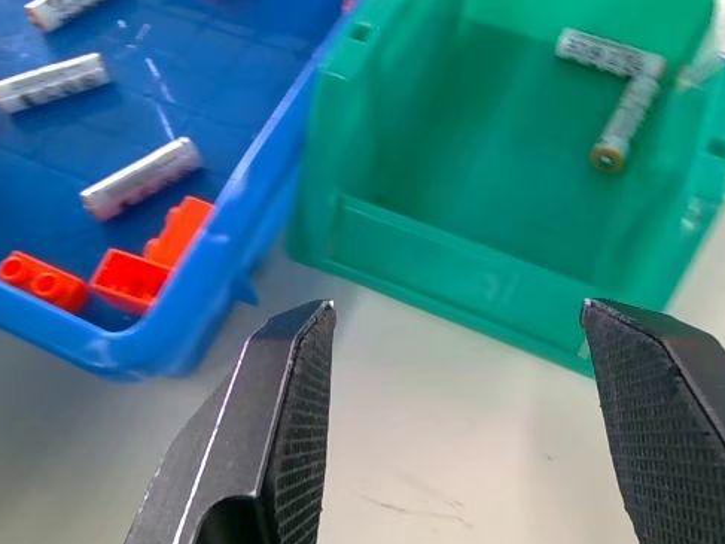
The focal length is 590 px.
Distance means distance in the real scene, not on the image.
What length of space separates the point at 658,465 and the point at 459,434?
0.127m

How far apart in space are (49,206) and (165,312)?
110 millimetres

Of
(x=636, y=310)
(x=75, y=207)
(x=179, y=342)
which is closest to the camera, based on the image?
(x=636, y=310)

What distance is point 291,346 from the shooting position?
0.076m

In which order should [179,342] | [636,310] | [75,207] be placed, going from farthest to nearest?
[75,207] → [179,342] → [636,310]

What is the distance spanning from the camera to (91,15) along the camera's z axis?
279 millimetres

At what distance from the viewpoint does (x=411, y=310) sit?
0.215 m

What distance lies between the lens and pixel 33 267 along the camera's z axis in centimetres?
20.5

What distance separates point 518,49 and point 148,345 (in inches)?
8.49

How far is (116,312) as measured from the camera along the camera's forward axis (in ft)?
0.681

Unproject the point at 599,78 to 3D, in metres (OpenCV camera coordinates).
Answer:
(0.109, -0.089, 0.269)

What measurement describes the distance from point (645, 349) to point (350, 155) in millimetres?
140

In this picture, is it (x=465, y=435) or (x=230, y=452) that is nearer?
(x=230, y=452)

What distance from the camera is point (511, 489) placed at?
0.188m

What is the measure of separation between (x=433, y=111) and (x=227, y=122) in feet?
0.293

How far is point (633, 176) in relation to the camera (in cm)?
24.0

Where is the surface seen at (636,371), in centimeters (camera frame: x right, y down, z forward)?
(3.8, 1.4, 8.0)

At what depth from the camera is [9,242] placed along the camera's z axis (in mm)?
225

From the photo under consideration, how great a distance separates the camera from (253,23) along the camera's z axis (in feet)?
0.908

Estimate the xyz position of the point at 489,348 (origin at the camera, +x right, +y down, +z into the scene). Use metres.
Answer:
(0.045, 0.027, 0.209)

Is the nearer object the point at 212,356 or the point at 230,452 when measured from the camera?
the point at 230,452

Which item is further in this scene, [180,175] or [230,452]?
[180,175]

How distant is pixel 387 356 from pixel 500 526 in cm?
6.6
